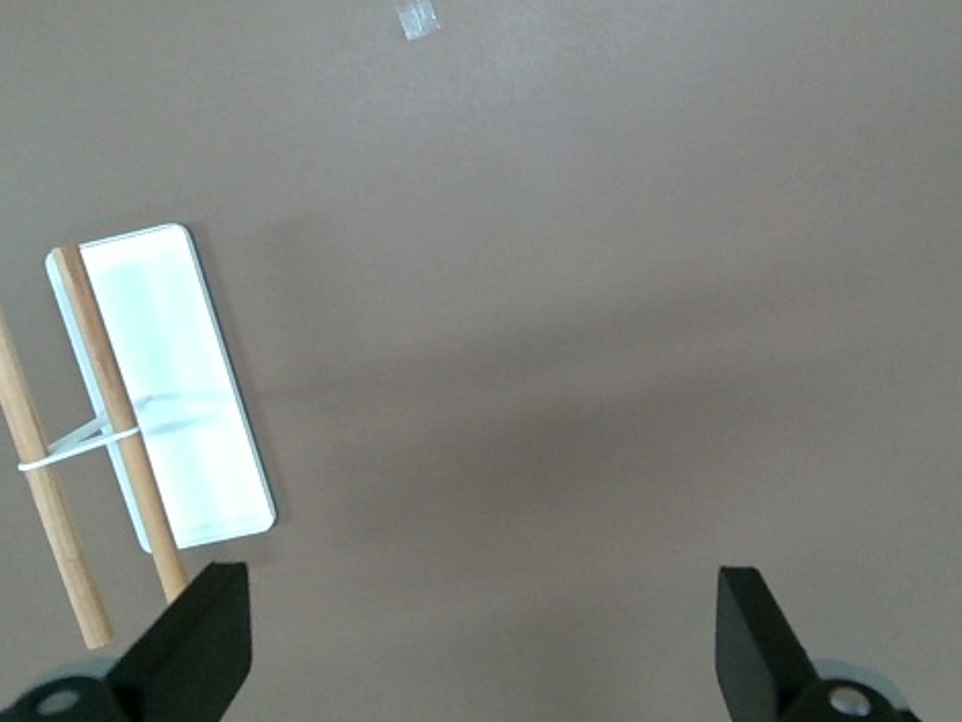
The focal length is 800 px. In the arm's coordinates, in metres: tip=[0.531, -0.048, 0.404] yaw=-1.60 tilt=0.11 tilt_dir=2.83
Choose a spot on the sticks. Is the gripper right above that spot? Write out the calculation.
Sticks: at (29, 450)
Where the gripper would land: (539, 257)
Gap right in the picture ≈ -0.294 m
Gap up in the picture ≈ -0.086 m
Picture right, in the arm's axes = (cos(yaw), sin(yaw)) = (cos(-1.60), sin(-1.60)) = (-0.029, -1.000)
Picture up, in the arm's axes = (-sin(yaw), cos(yaw)) = (1.000, -0.029)
Move = gap right × picture right + gap up × picture up = -0.294 × (-0.029, -1.000) + (-0.086) × (1.000, -0.029) = (-0.077, 0.296) m
Goal = tip + move = (0.531, -0.048) + (-0.077, 0.296) = (0.454, 0.248) m
Distance to move = √((-0.077)² + 0.296²) = 0.306 m
Lined up (within 0.02 m)? 0.306 ≥ 0.02, so no
